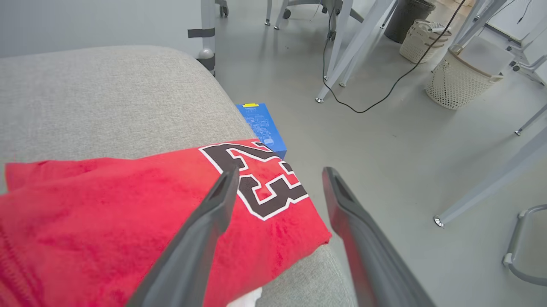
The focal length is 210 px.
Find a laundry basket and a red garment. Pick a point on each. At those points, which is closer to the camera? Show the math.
Laundry basket: at (458, 82), depth: about 119.4 cm
Red garment: at (95, 212), depth: about 13.3 cm
Depths: 13.3 < 119.4
Closer to the camera: red garment
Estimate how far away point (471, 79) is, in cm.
114.5
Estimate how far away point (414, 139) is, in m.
1.079
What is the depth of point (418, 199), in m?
0.856
